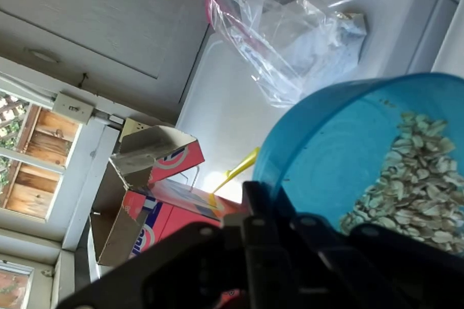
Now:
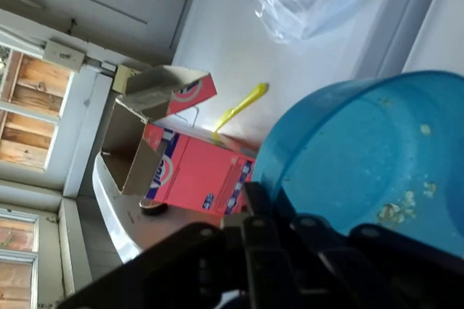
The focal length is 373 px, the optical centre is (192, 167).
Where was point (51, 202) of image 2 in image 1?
[49, 254]
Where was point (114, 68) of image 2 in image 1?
[121, 121]
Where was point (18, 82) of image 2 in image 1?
[36, 128]
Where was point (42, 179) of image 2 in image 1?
[43, 229]
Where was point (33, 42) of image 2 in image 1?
[44, 94]
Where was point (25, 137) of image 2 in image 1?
[38, 182]
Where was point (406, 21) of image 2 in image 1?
hidden
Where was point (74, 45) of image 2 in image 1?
[83, 98]
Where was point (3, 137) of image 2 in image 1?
[17, 181]
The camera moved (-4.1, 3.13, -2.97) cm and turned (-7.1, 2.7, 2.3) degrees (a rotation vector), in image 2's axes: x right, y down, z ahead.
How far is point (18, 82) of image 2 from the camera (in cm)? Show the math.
In image 1: (36, 128)
Lens distortion: small
With the camera's turn undone = (36, 128) rotated by (7.1, -2.7, -2.3) degrees = (9, 86)
Parallax in x = 9 - 18 = -9 px, too small to triangulate
Depth ~ 226.5 cm
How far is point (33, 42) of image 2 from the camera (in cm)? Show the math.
In image 1: (44, 94)
Lens distortion: small
With the camera's turn undone = (44, 94) rotated by (7.1, -2.7, -2.3) degrees = (14, 49)
Parallax in x = 14 - 33 = -19 px
Pixels from centre = 14 - 192 = -178 px
Depth = (focal length * move right - pixels from centre * move ahead) / parallax = (373 * (-4.1) - (-178) * (-2.97)) / (-19) = (-1529.3 - 528.66) / (-19) = -2057.96 / (-19) = 108.3 cm
